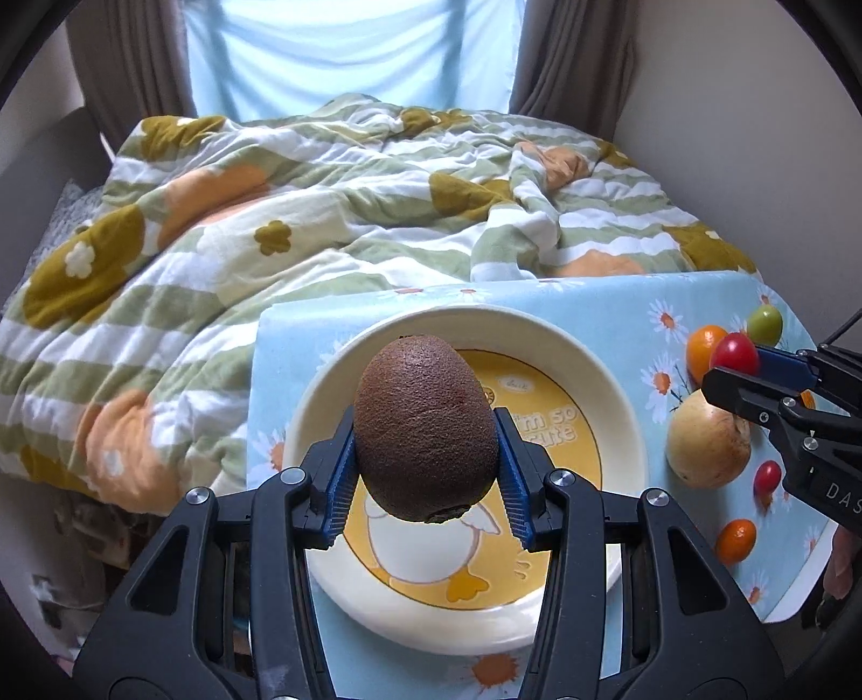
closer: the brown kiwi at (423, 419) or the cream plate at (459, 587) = brown kiwi
